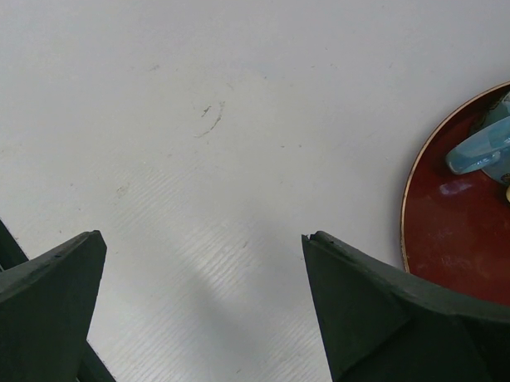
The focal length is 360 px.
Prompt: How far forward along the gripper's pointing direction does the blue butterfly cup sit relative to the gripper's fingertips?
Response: 10.4 centimeters.

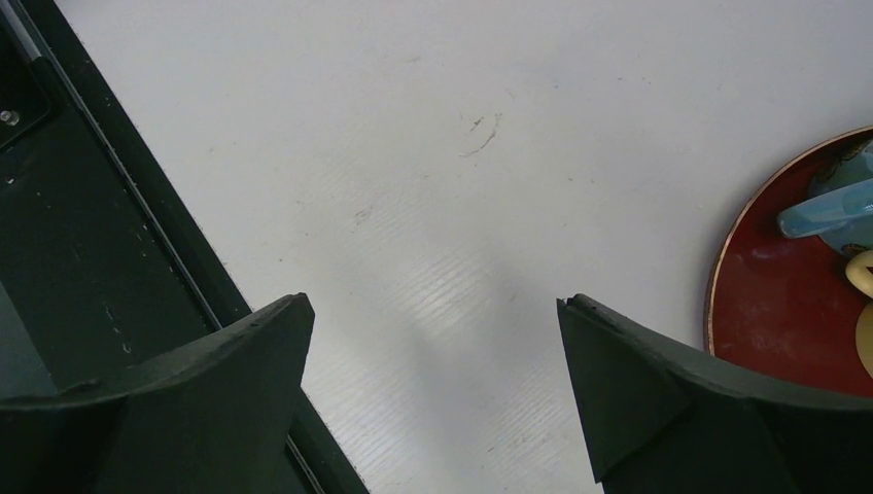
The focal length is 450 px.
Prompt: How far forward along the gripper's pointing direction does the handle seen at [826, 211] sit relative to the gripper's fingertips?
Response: 9.9 centimeters.

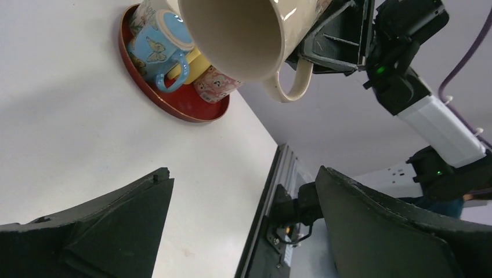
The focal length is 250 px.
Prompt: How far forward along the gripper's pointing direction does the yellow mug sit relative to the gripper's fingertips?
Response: 38.8 centimeters.

